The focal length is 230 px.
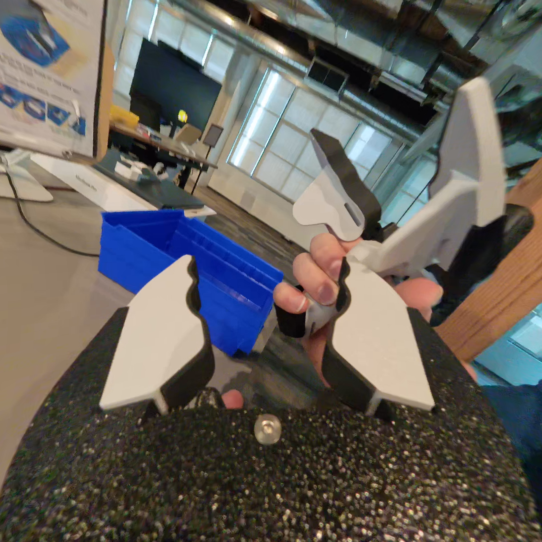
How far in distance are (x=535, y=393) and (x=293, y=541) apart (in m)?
0.40

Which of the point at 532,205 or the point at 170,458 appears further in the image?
the point at 532,205

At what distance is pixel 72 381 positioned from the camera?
0.06m

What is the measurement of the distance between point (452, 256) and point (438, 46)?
11.880 feet

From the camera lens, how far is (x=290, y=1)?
261.3 cm

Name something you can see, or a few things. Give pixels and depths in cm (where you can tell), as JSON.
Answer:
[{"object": "white flat box", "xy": [88, 181], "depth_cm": 54.4}, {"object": "wooden post", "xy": [498, 278], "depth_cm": 57.9}, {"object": "grey table", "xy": [44, 278], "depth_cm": 31.3}, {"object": "black cable", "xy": [38, 231]}, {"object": "printed cardboard box", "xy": [50, 73], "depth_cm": 37.0}, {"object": "blue plastic bin", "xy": [174, 255]}]

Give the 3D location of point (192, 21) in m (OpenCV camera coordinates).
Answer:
(-1.697, -5.391, 4.910)

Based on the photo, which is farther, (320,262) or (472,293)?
(472,293)

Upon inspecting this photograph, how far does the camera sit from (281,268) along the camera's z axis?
3471 millimetres

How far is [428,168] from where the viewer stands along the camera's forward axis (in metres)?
4.28

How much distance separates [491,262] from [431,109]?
15.886 ft

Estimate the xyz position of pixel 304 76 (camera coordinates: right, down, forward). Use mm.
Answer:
(589, -3395, 3972)

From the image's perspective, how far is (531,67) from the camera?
146.7 centimetres

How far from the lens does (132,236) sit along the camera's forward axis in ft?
1.08

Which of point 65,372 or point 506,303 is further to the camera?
point 506,303

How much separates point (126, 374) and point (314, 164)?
18.122 feet

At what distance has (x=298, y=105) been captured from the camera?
189.51 inches

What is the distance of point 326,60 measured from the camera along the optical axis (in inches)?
151.12
